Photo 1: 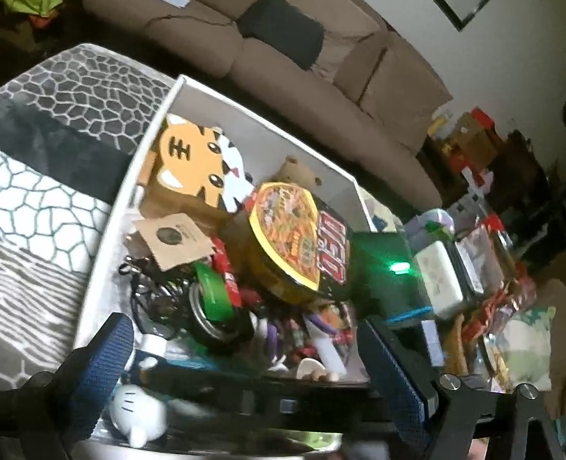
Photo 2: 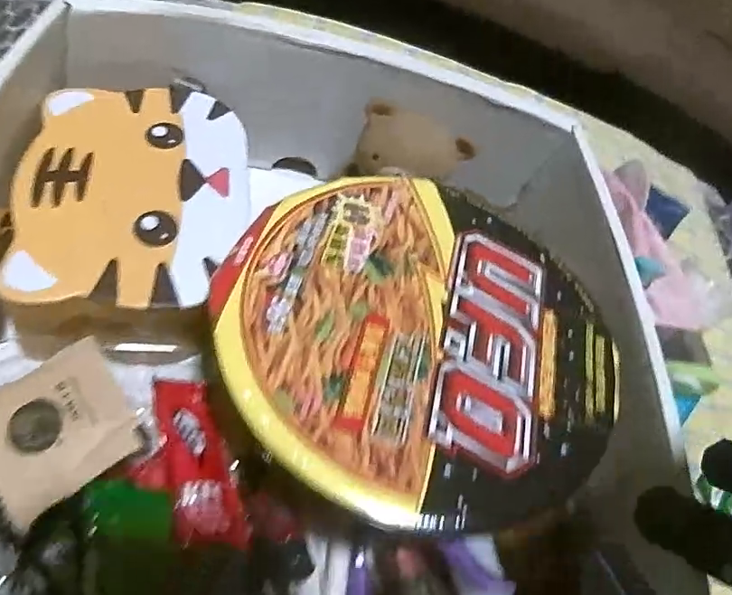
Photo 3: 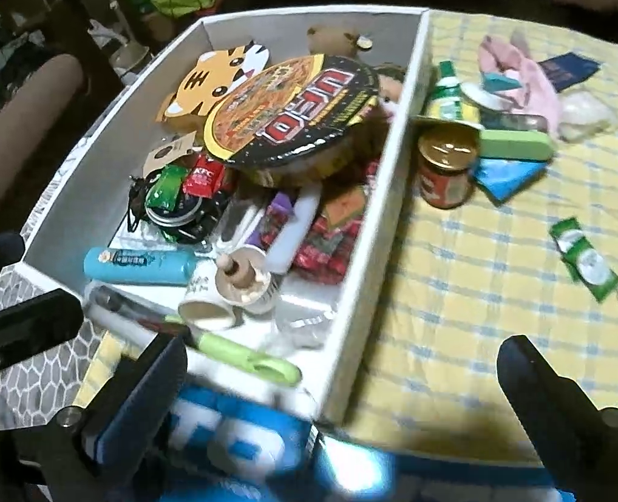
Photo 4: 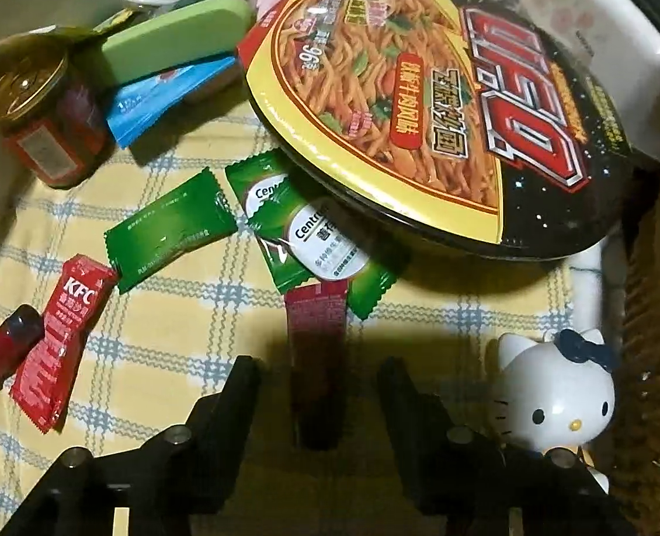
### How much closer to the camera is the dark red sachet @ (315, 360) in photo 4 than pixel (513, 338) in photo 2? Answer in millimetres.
102 millimeters

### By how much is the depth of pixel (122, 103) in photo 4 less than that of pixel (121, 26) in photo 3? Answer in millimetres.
1063 millimeters

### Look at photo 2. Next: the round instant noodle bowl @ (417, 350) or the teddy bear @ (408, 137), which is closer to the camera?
the round instant noodle bowl

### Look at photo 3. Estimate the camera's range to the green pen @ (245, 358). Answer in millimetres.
around 281 millimeters

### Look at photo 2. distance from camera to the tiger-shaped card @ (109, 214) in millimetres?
around 223 millimeters

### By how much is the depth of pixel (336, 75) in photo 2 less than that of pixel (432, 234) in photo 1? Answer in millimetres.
461 millimeters

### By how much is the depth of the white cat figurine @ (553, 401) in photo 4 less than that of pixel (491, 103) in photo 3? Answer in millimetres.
229 millimeters

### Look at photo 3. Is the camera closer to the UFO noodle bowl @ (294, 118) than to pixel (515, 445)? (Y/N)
N

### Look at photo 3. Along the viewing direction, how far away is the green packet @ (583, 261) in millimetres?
around 258 millimeters

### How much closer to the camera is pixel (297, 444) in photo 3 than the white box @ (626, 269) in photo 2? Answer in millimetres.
52 millimeters

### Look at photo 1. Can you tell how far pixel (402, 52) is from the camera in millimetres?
around 1429 millimeters

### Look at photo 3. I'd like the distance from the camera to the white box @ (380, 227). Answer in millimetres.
around 230 millimeters

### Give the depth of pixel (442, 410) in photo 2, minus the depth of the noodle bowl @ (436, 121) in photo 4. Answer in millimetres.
88 millimeters

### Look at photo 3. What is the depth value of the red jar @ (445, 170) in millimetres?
around 283 millimeters

